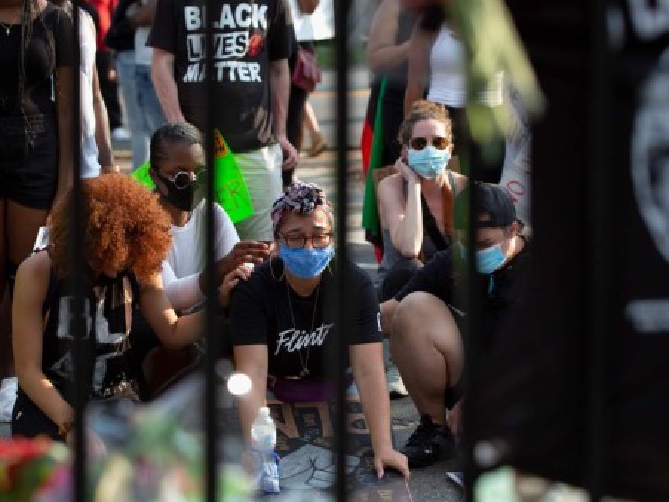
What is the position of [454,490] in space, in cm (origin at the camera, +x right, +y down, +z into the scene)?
(36, 72, 925)

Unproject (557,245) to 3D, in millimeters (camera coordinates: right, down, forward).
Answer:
(267, -6, 3712)

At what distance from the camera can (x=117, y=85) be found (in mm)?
20030

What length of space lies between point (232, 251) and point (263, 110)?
226 cm

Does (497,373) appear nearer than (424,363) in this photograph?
Yes

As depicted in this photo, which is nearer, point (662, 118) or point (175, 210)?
point (662, 118)

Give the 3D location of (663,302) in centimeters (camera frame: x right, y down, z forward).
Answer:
(40, 6, 373)

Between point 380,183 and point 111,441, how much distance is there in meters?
7.80

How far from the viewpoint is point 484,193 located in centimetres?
886

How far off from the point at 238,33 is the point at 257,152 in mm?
516

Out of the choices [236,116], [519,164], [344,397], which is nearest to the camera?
[344,397]

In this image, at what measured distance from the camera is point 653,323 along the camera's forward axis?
3.73 m

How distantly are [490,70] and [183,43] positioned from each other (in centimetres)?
849

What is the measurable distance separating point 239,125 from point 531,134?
822cm

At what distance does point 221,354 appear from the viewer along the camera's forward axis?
9.91 meters

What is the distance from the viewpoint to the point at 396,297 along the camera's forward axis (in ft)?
34.9

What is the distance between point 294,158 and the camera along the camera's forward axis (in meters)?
13.2

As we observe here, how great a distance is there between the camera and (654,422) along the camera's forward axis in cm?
380

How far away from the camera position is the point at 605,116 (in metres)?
3.51

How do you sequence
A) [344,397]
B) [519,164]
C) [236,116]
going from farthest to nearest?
[236,116]
[519,164]
[344,397]

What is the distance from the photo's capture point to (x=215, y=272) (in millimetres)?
3547

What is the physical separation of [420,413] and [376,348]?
831mm

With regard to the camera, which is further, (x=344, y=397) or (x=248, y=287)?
(x=248, y=287)
